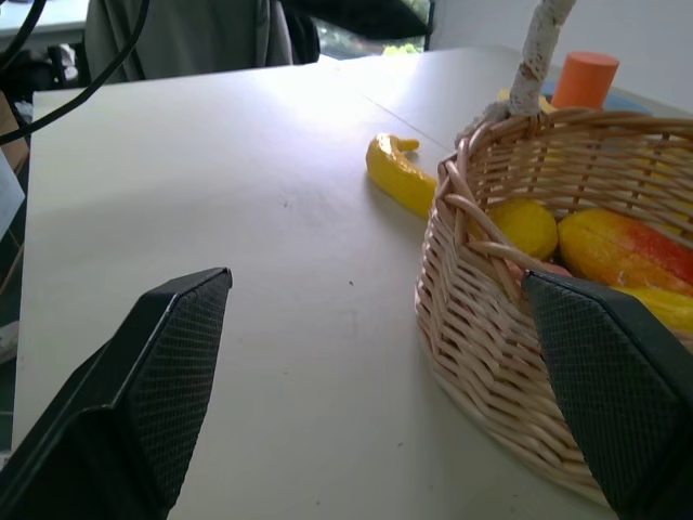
| distance from point x=505, y=166 to the basket wall near x=487, y=359 (inches) | 5.6 |
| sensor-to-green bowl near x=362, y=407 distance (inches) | Not in frame |
| banana (x, y) | x=400, y=174 |
| point x=186, y=402 depth from viewpoint (inches) | 2.9 |
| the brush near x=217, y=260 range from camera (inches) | Not in the image |
